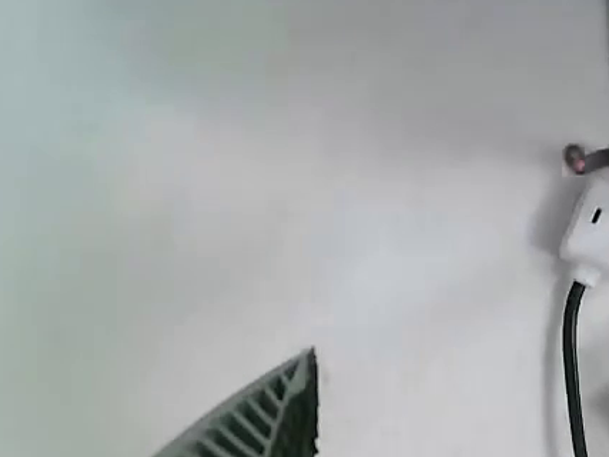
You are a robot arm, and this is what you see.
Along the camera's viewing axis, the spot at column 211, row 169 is 12.7 in out.
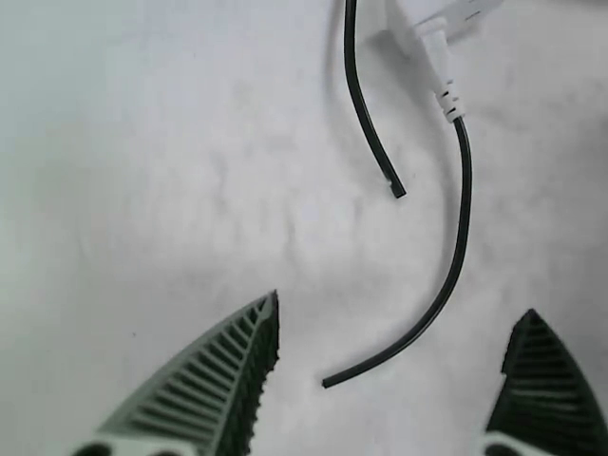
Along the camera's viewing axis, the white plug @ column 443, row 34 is 6.7 in out.
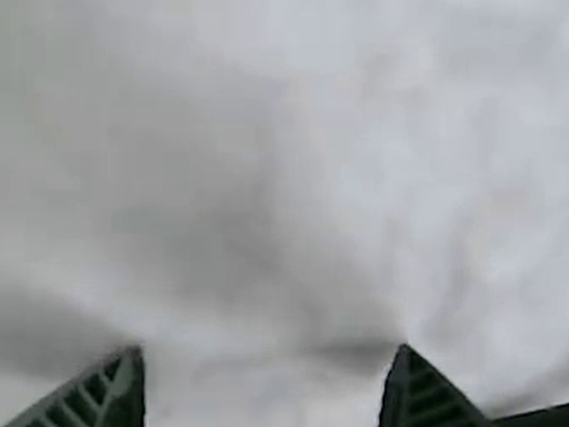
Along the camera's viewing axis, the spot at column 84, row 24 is 3.3 in out.
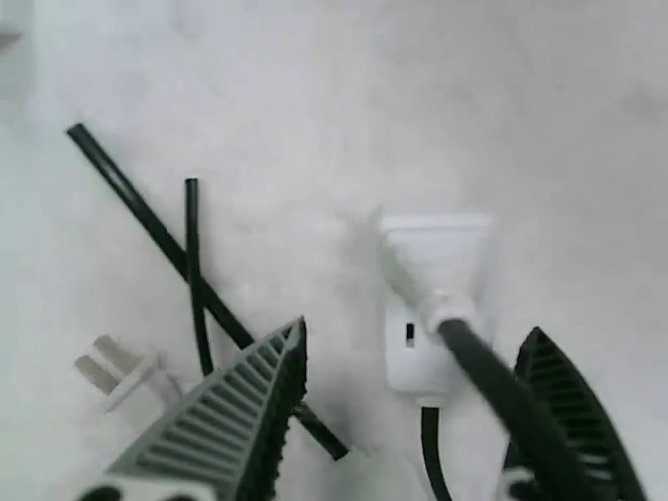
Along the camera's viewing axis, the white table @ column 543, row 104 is 5.0 in out.
